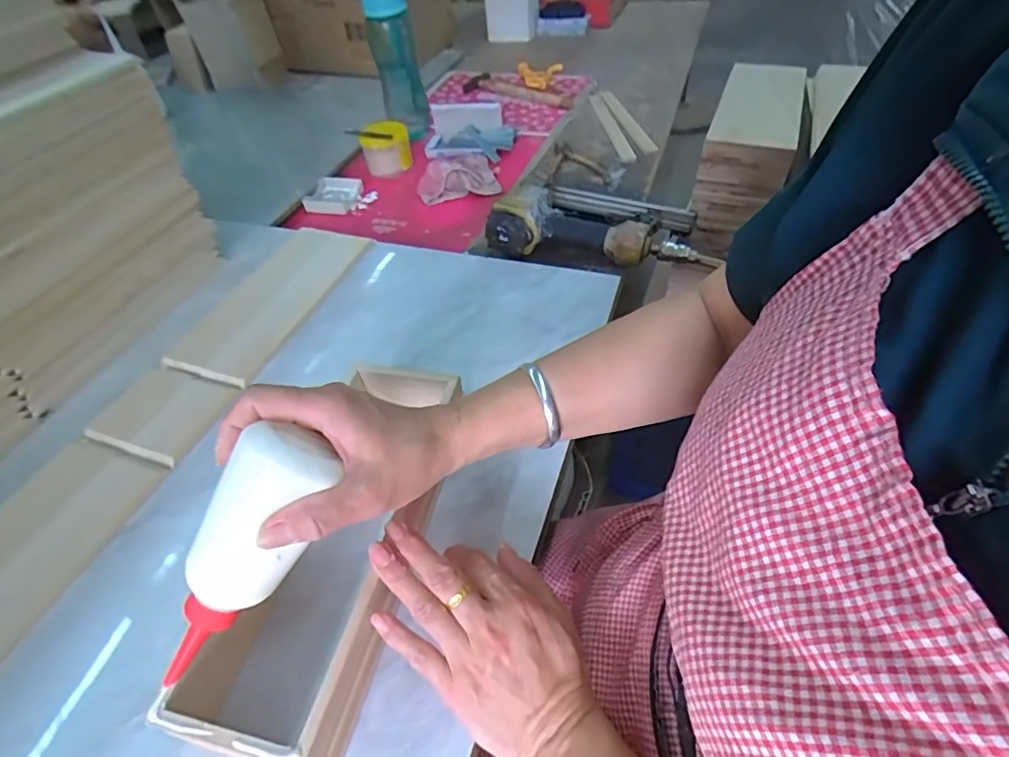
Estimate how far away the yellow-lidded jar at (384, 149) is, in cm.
86.0
